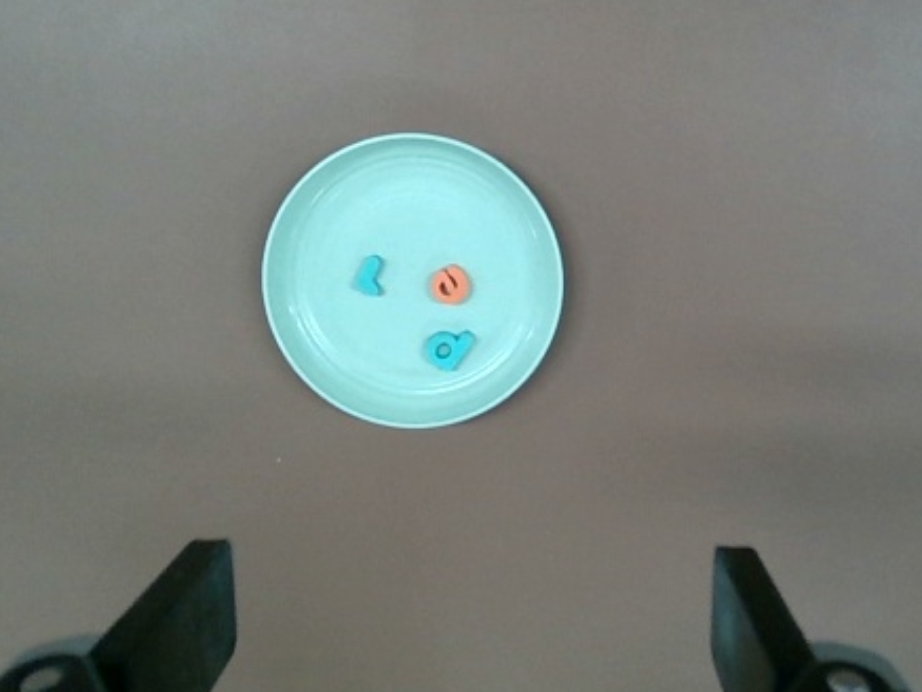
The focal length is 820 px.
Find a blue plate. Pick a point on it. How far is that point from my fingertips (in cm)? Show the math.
Where the fingertips would meet: at (481, 564), depth: about 16.4 cm
Blue plate: at (372, 325), depth: about 56.4 cm
Forward = object depth - fingertip depth = 56.4 - 16.4 = 40.0 cm
Right of the fingertips: about -10.1 cm
Down from the fingertips: about -1.9 cm
Total distance = sqrt(forward^2 + right^2 + down^2) = sqrt(40.0^2 + (-10.1)^2 + (-1.9)^2) = 41.3 cm
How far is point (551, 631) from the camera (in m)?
0.605
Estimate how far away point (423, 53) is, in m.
0.541
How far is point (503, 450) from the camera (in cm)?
58.4
